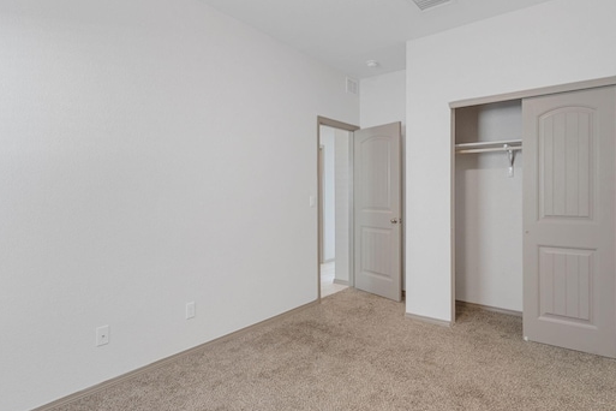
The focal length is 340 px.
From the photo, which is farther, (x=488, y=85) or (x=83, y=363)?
(x=488, y=85)

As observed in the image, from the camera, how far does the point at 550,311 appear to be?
277 centimetres

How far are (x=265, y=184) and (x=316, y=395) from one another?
1.94 meters

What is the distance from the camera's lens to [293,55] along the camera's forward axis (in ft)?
12.1

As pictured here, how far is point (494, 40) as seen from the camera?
2914 mm

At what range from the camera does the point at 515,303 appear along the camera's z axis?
349cm

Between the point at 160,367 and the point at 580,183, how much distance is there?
351cm

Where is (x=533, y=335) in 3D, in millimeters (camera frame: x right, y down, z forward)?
(1926, 1106, 2840)

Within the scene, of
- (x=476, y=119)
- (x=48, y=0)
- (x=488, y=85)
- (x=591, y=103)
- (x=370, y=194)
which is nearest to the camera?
(x=48, y=0)

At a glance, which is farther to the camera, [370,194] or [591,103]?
[370,194]

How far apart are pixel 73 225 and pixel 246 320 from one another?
1667 millimetres

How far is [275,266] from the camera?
357 cm

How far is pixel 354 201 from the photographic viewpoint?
4.58 m

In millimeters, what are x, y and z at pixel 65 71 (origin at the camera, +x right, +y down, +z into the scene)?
(-1468, -818, 2168)

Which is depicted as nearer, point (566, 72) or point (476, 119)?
point (566, 72)

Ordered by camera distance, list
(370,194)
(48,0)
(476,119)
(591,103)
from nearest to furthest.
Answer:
(48,0) < (591,103) < (476,119) < (370,194)

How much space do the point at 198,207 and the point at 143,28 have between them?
137cm

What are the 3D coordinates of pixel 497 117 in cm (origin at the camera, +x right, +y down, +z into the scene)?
(202, -94, 350)

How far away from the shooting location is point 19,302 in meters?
2.04

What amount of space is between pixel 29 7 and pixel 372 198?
11.4 feet

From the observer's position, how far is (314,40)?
3479 millimetres

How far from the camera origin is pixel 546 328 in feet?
9.12

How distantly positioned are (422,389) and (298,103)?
2.91 meters
